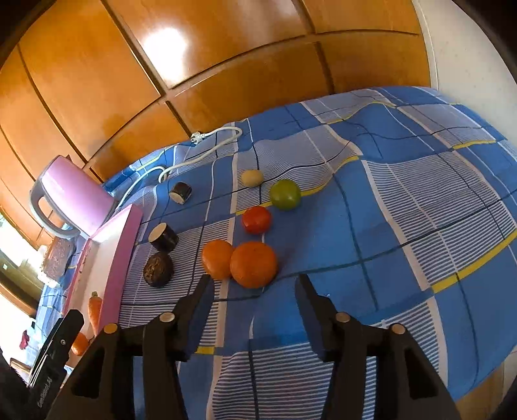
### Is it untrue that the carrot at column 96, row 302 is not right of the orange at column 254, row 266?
no

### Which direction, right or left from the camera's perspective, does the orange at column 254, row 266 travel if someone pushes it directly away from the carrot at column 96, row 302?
right

